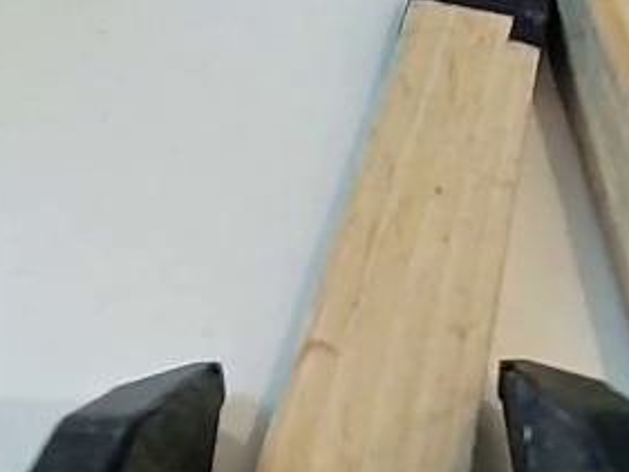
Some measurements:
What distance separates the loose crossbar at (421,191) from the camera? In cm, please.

roughly 11.1 cm

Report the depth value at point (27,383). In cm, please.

roughly 10.6 cm

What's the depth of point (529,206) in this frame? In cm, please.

roughly 12.5 cm

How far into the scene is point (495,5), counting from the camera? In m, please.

roughly 0.134 m

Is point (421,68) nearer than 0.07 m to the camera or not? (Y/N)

N

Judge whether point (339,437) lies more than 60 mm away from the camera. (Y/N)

Y

